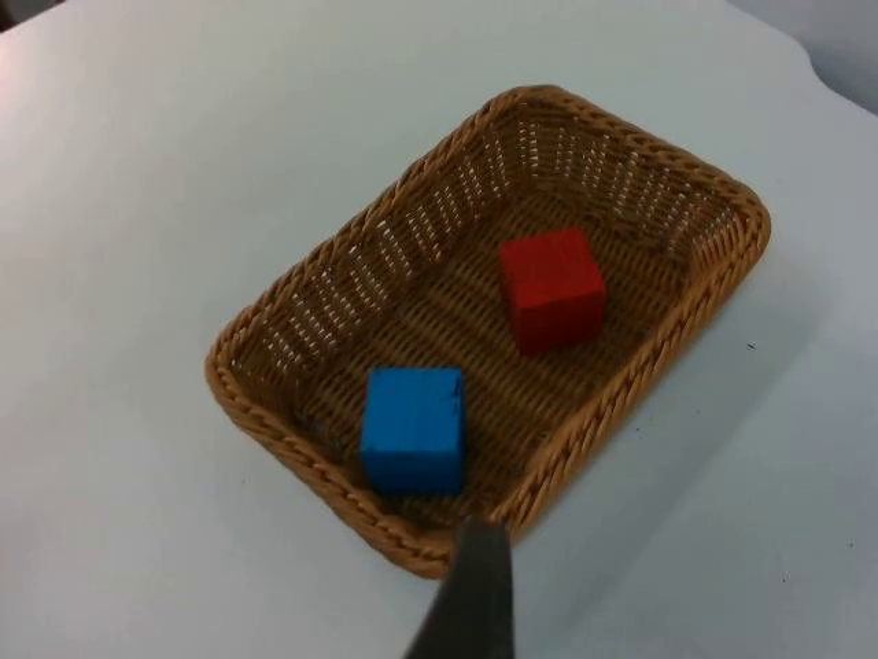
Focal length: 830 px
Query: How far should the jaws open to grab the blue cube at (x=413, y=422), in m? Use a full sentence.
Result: To fit around the blue cube at (x=413, y=422), the fingers should spread 0.050 m.
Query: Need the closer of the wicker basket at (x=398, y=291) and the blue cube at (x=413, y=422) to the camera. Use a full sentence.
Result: Of the wicker basket at (x=398, y=291) and the blue cube at (x=413, y=422), the lower depth value goes to the blue cube.
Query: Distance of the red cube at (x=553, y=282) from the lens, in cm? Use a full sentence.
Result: From where the picture was taken, the red cube at (x=553, y=282) is about 45.8 cm away.
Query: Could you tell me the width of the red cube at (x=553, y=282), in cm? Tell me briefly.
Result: For the red cube at (x=553, y=282), the width is 5.3 cm.
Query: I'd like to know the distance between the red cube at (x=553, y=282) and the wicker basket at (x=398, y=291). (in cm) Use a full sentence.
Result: Going straight from the red cube at (x=553, y=282) to the wicker basket at (x=398, y=291) covers 10.8 cm.
